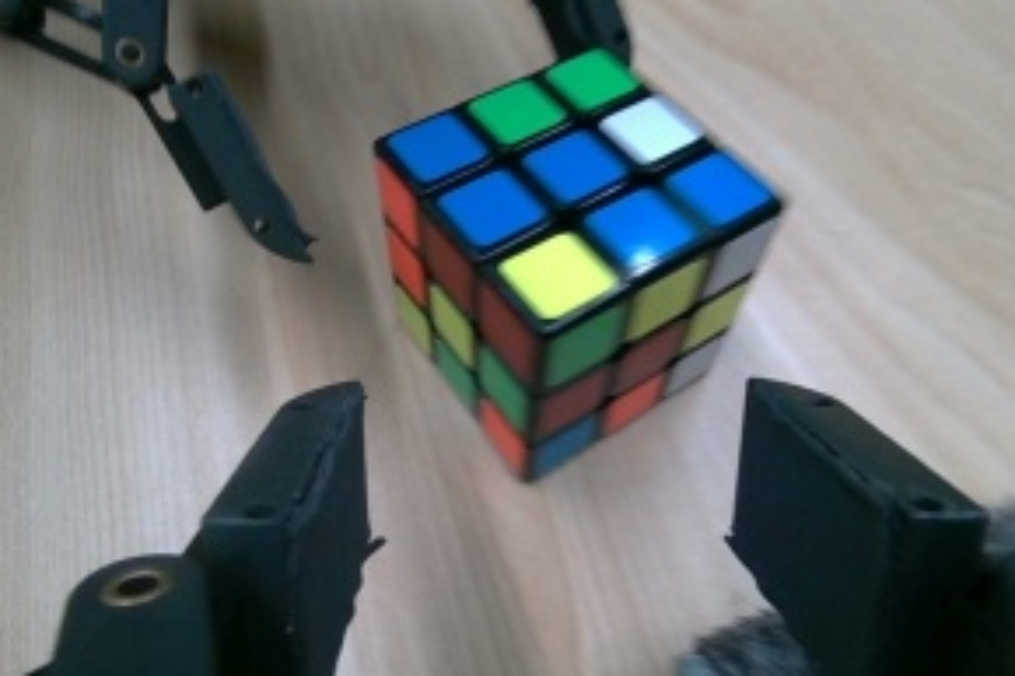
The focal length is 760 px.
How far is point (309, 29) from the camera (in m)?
0.254
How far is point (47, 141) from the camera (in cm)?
22.4
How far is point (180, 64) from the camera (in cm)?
24.4
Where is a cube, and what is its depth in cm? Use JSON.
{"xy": [579, 222], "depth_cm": 13.4}
